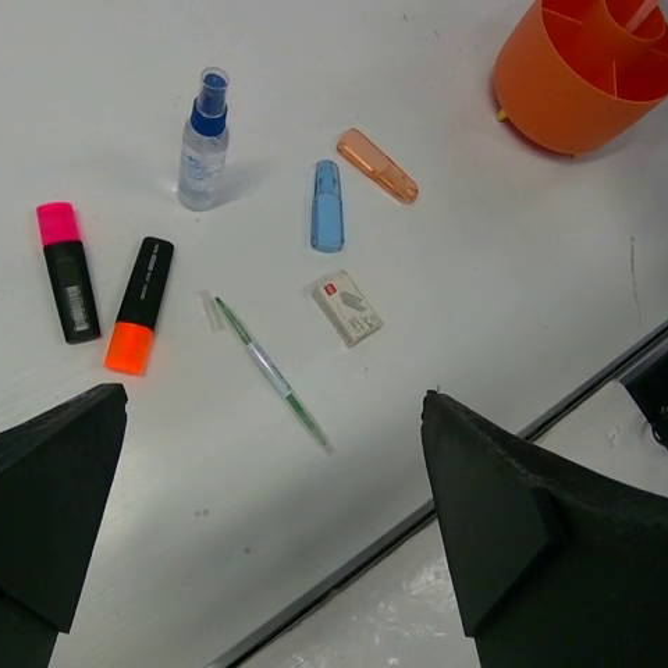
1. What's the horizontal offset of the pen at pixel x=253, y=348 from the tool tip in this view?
left: 2.4 cm
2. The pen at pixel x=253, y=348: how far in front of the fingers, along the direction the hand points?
about 17.5 cm
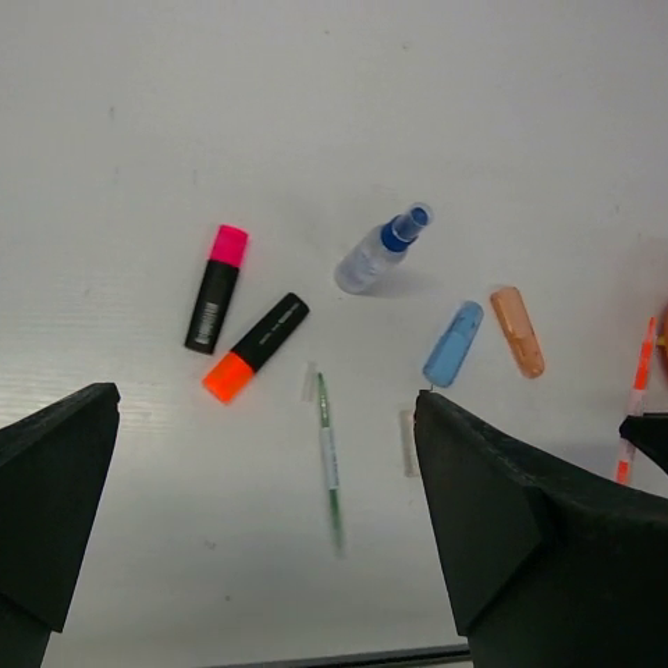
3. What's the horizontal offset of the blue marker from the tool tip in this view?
right: 14.0 cm
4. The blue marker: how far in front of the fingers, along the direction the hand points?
about 19.9 cm
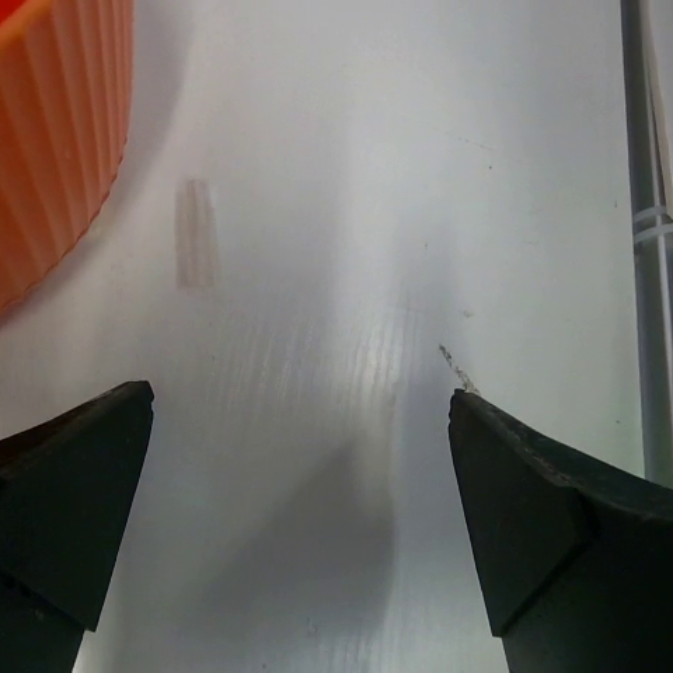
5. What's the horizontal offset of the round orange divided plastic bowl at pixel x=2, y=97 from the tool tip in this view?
left: 4.4 cm
